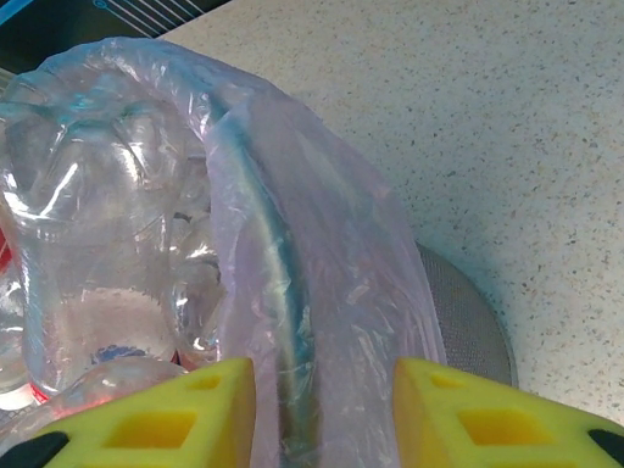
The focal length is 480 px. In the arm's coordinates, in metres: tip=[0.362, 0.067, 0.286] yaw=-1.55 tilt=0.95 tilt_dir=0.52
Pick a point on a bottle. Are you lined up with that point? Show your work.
Bottle: pixel (83, 162)
Where the gripper would land if lowered vertically: (323, 382)
Gap right in the picture ≈ -0.097 m
Gap up in the picture ≈ 0.071 m
Picture right, in the arm's axes = (cos(yaw), sin(yaw)) = (cos(-1.55), sin(-1.55)) = (0.021, -1.000)
Picture up, in the arm's axes = (-sin(yaw), cos(yaw)) = (1.000, 0.021)
Move = gap right * picture right + gap up * picture up = -0.097 * (0.021, -1.000) + 0.071 * (1.000, 0.021) = (0.069, 0.098) m
Target = tip + move = (0.362, 0.067) + (0.069, 0.098) = (0.431, 0.165) m
Distance to move = sqrt(0.069^2 + 0.098^2) = 0.120 m
Lined up (within 0.02 m)? 0.120 >= 0.02, so no
